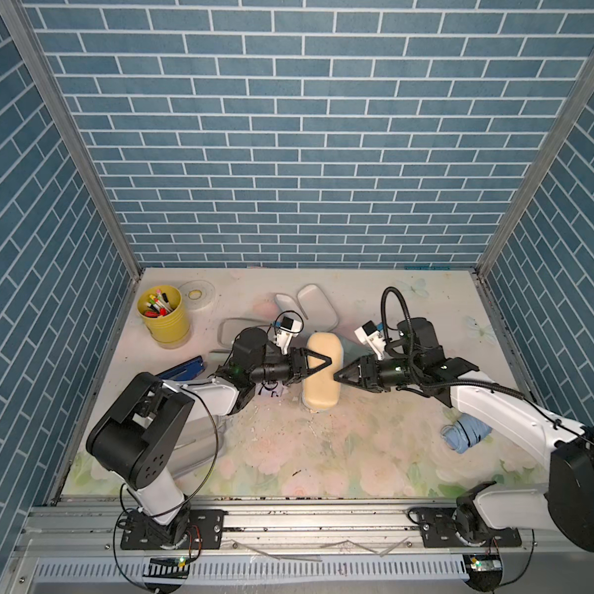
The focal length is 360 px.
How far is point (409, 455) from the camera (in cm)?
85.9
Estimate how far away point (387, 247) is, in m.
1.20
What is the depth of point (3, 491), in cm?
69.5
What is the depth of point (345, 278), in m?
1.23
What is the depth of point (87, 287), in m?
0.99
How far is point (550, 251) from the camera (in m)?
0.95
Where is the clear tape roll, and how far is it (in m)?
(196, 295), 1.165 m
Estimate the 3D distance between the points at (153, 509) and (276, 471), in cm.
31.0
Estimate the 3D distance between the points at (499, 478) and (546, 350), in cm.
36.9
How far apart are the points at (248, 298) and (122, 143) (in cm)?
54.0
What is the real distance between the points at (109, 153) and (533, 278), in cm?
119.6
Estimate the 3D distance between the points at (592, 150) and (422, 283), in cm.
54.1
